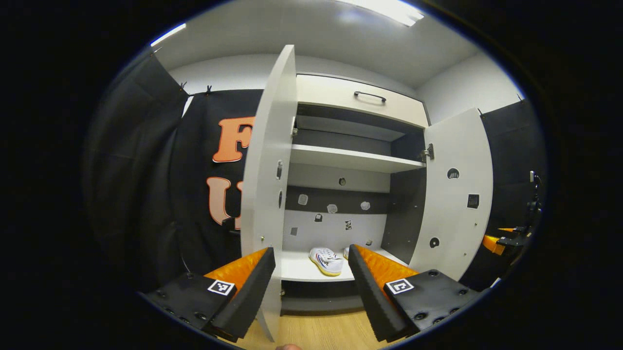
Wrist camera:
Q: Report the point-to-point distance between the dark handle near (370, 96) and point (321, 222). Answer in a sentence.
A: That's roughly 62.0 centimetres.
Q: At what distance from the camera does point (355, 235) appear? Answer in a sentence.
A: Its depth is about 69.0 centimetres.
Q: Find the depth of the dark handle near (370, 96). Tell me briefly.
A: Approximately 44.0 centimetres.
Q: In this image, which is closer: point (335, 101) or point (189, 219)? Answer in a sentence.
A: That would be point (335, 101).
Q: Range to point (321, 222)? Answer in a sentence.
A: It's 68.2 centimetres away.
